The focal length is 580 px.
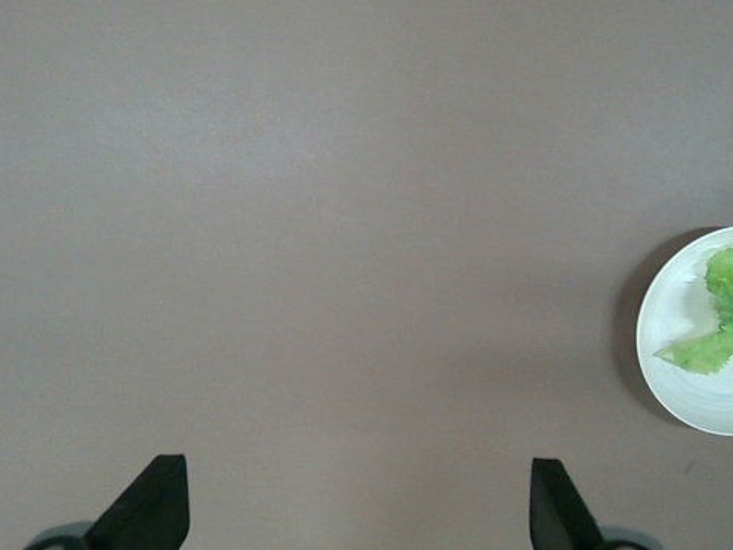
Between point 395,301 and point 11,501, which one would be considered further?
point 11,501

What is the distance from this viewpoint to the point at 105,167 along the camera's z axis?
63.6 centimetres

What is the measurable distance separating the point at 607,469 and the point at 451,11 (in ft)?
1.735

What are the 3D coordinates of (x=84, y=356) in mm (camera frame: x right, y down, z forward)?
(-316, 92, 669)

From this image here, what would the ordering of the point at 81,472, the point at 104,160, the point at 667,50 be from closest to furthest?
the point at 667,50 < the point at 104,160 < the point at 81,472

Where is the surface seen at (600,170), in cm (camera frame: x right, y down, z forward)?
(24.7, -11.0, 60.1)

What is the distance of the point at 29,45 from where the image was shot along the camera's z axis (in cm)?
62.3

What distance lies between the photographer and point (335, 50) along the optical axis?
1.975 feet

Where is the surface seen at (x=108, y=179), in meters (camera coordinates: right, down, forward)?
(-0.277, -0.103, 0.638)

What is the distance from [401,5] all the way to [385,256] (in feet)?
0.851

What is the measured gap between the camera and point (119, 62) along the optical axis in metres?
0.619

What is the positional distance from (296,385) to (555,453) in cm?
30.1

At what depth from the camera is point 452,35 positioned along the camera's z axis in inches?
23.30

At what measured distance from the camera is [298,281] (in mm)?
640

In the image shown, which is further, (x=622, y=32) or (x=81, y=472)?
(x=81, y=472)

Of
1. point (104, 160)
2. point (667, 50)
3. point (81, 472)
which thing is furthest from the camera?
point (81, 472)

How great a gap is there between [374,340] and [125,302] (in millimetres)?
279

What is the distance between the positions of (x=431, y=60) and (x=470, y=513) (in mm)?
503

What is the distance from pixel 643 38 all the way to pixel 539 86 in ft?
0.380

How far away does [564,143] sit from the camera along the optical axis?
1.965ft

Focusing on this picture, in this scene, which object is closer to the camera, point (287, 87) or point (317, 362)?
point (287, 87)

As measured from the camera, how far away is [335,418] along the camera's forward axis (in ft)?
2.164

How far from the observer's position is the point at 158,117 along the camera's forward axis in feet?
2.048
